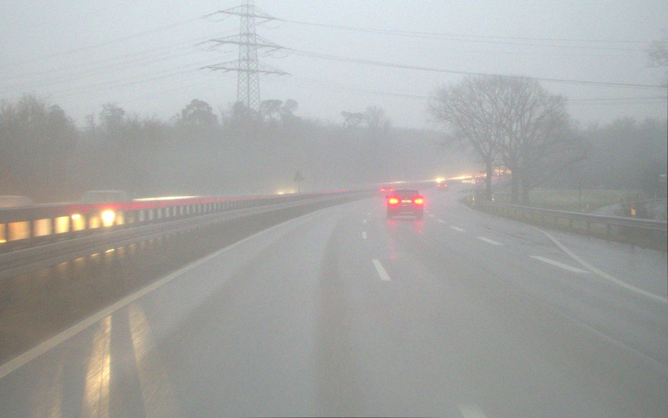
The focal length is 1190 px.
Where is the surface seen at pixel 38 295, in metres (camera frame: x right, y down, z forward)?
(-3.94, 1.21, 16.01)

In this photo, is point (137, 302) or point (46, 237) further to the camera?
point (46, 237)

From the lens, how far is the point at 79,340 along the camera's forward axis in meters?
12.0

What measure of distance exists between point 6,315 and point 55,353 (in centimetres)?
287

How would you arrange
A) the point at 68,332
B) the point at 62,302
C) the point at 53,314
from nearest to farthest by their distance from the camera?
the point at 68,332 < the point at 53,314 < the point at 62,302

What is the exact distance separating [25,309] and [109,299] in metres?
1.93

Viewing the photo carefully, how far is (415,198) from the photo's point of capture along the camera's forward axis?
61.2m

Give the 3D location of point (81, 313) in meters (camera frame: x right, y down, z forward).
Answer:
(-2.99, 1.29, 14.22)

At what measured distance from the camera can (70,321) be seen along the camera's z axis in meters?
13.2

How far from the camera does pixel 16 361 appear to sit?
1028 cm

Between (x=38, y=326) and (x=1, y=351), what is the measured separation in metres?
2.07

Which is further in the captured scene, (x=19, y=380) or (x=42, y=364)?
(x=42, y=364)

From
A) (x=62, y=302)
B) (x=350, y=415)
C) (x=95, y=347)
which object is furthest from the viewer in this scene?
(x=62, y=302)

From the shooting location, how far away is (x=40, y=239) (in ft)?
56.1

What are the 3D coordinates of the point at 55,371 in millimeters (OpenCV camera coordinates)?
(-2366, 1412, 10201)

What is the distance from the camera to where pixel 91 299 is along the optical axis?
15.7 metres

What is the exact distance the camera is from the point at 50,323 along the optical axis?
1296 centimetres

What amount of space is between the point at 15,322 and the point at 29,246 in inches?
148

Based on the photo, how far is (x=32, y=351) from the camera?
10.7 meters

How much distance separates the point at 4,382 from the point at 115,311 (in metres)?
5.32

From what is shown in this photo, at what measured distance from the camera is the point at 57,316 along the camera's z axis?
13.8 metres

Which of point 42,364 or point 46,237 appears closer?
point 42,364

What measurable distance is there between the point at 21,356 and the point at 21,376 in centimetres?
96
